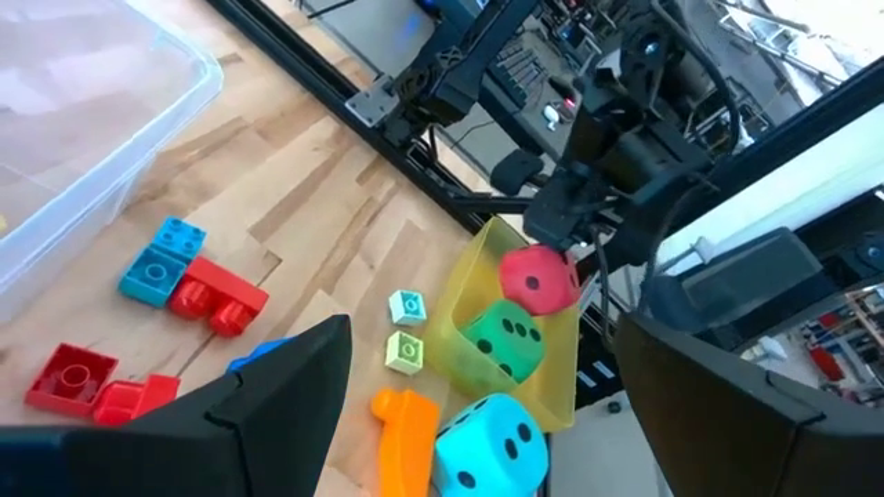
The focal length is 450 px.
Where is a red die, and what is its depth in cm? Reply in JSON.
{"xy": [539, 269], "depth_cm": 52.7}
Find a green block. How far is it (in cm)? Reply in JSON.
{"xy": [504, 333], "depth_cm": 47.8}
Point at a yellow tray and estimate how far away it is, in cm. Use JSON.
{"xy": [456, 356], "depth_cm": 46.5}
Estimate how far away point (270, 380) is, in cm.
7.1
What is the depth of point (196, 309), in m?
0.34
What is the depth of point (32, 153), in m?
0.34
